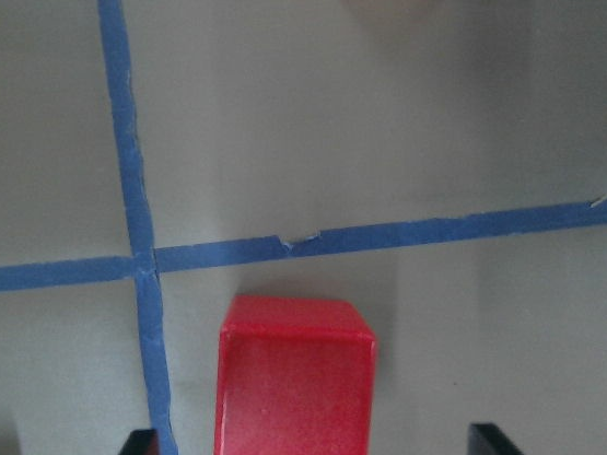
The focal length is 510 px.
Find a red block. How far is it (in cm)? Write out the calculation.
Pixel: (295, 378)
Edges: (218, 383), (372, 391)
Size in the image = √((372 − 218)² + (391 − 383)²) = 154 px
True size ≈ 4.9 cm
Distance = focal length × true size ÷ size in the image = 510 × 4.9 ÷ 154 = 16.2 cm
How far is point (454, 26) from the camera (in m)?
0.19
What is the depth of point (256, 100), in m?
0.20
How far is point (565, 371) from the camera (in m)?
0.21
